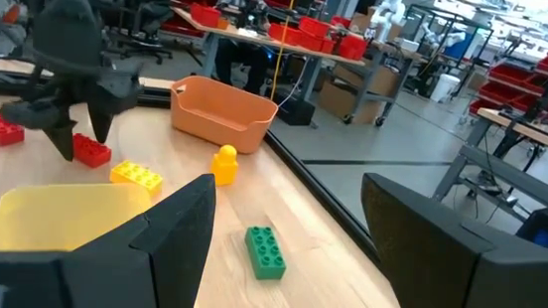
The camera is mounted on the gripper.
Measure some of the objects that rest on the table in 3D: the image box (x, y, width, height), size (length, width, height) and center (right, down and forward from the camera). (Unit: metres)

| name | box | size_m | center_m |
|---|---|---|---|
| green toy brick | [245, 227, 41, 53] | [0.059, 0.031, 0.023] | [-0.013, 0.117, 0.387] |

